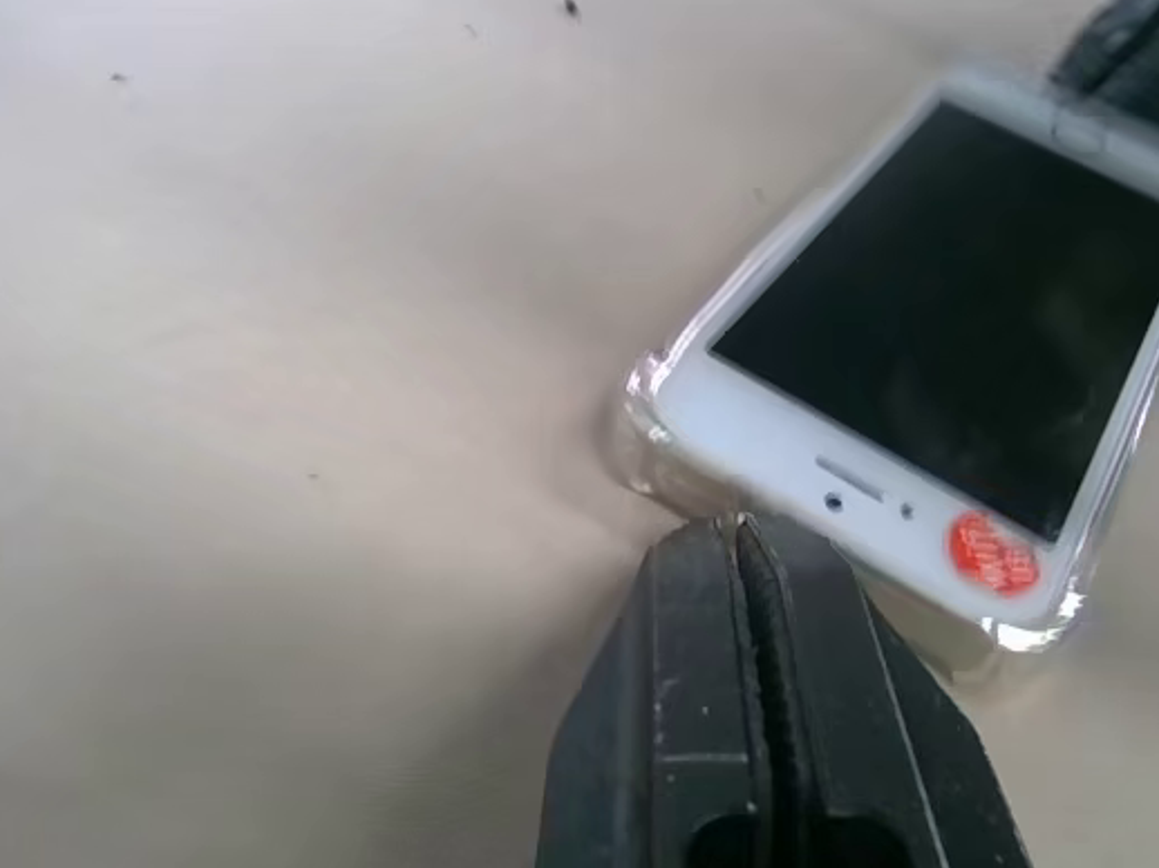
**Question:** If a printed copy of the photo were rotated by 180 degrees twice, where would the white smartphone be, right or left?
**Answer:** Right

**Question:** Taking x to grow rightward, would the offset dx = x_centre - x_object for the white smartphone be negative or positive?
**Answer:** Negative

